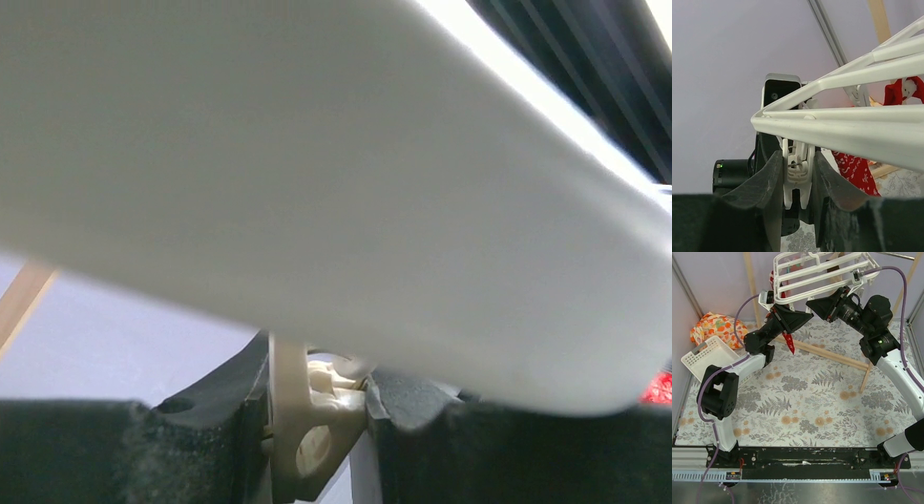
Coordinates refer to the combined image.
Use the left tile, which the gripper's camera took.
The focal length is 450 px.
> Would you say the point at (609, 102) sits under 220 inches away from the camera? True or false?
True
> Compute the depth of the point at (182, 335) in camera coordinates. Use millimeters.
745 millimeters
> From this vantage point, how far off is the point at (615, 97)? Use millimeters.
2292 millimeters
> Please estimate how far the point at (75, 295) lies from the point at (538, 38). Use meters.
2.427 meters
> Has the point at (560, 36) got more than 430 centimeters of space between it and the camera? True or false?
False
